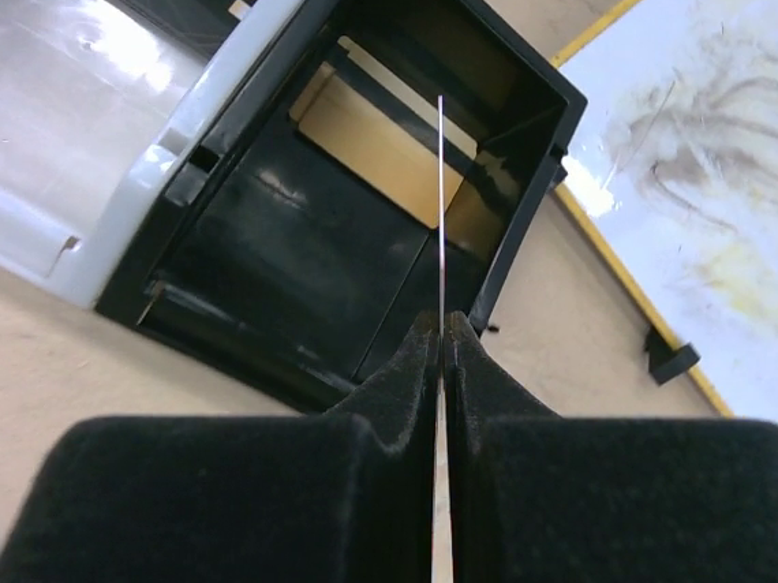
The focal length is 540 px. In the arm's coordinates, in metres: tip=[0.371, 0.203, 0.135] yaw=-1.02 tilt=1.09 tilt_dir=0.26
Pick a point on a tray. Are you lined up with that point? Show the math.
Tray: pixel (81, 67)
Spot straight below the gripper: (319, 326)
Offset right in the image ≈ -0.103 m
Offset up in the image ≈ 0.106 m
Image right, in the arm's axes = (cos(yaw), sin(yaw)) = (cos(-1.02), sin(-1.02)) = (0.523, -0.852)
Image up, in the arm's axes = (-sin(yaw), cos(yaw)) = (0.852, 0.523)
Move = offset right · image right + offset up · image up = -0.103 · (0.523, -0.852) + 0.106 · (0.852, 0.523) = (0.036, 0.143) m
Target = tip + move = (0.371, 0.203) + (0.036, 0.143) = (0.407, 0.346) m
Distance to move = √(0.036² + 0.143²) = 0.147 m
Lined up (within 0.02 m)? 0.147 ≥ 0.02, so no
